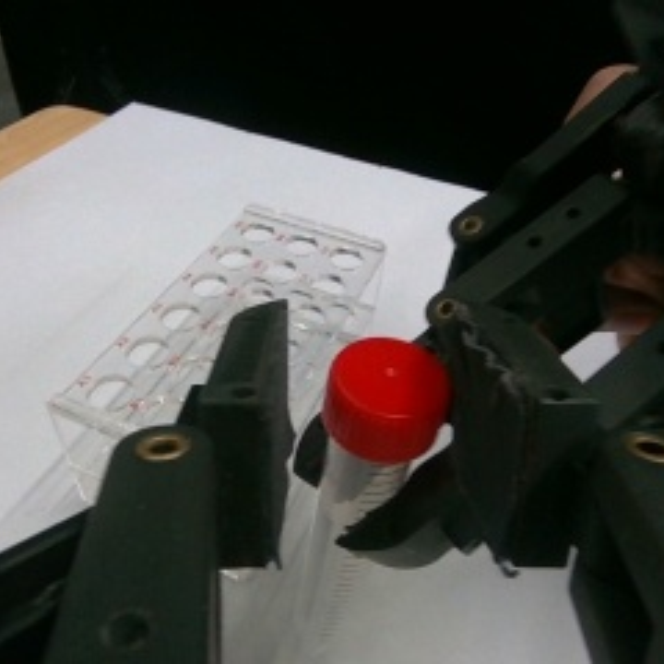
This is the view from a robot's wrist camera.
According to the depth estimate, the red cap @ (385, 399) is 0.100 m from the camera.
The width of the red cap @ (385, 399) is 0.021 m.
